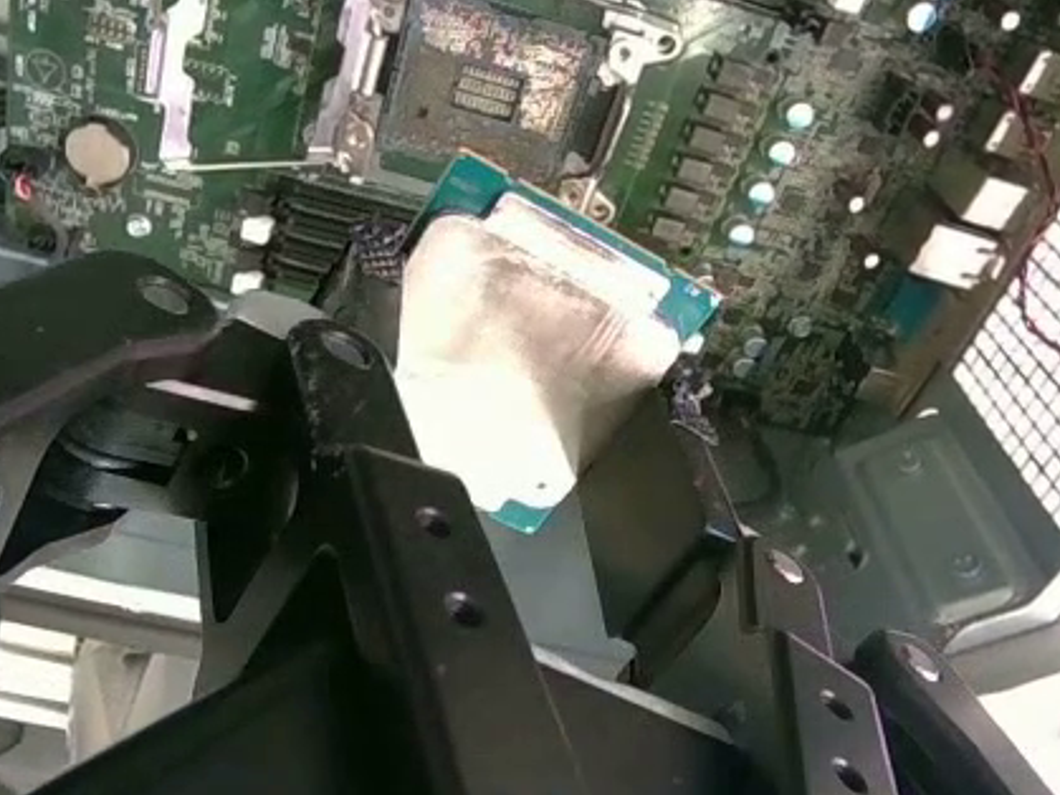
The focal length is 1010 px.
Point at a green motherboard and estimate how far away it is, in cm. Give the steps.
Location: (712, 26)
Edges: (8, 122), (965, 122)
Size in the image = 965 - 8 = 957 px
Real size ≈ 29.5 cm
Distance from the camera = focal length · real size / size in the image = 1010 · 29.5 / 957 = 31.1 cm
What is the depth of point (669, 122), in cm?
31.0
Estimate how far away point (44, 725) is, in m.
0.48
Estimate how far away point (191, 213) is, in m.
0.33
